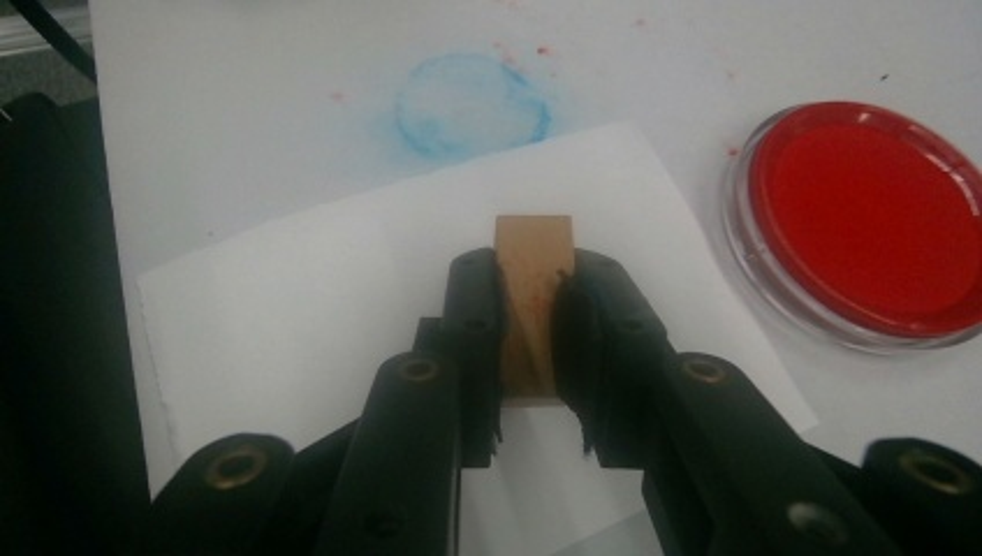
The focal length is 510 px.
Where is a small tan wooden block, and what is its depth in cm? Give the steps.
Pixel: (533, 297)
Opposite edges: (535, 216), (535, 399)
Size in the image = 399 − 216 = 183 px
True size ≈ 3.7 cm
Distance = focal length × true size ÷ size in the image = 510 × 3.7 ÷ 183 = 10.3 cm
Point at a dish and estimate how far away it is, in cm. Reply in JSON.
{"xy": [865, 218], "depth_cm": 14.2}
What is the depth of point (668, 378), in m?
0.070
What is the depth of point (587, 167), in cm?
15.5
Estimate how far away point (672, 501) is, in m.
0.066
